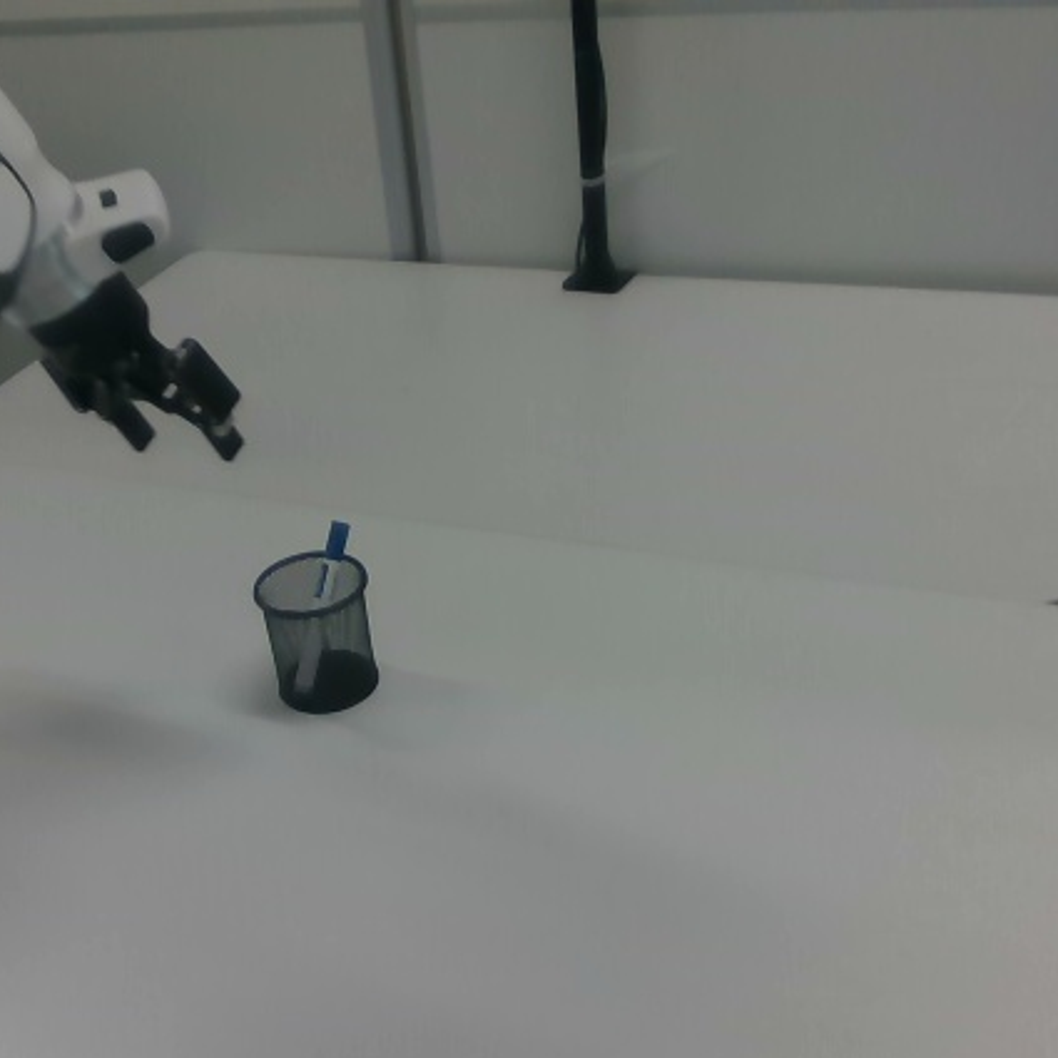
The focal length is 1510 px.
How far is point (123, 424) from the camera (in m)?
1.122
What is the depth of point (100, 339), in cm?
99.7
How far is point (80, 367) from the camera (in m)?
1.011
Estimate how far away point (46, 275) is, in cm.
94.9
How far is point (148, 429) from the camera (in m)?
1.143
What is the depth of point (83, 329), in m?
0.989
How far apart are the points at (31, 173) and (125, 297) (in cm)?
11.0
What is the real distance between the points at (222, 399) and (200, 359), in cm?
3.5
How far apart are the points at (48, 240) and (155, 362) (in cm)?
12.0
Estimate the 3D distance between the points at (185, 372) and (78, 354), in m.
0.071
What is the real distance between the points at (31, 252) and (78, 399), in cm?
18.7
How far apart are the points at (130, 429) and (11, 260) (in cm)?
27.1
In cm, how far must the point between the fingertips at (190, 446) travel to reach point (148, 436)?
4.4
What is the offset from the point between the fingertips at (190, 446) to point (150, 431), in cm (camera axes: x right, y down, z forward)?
-3.4, -1.4, 2.6
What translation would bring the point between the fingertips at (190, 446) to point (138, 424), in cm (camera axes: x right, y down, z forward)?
-4.1, -1.8, 1.5
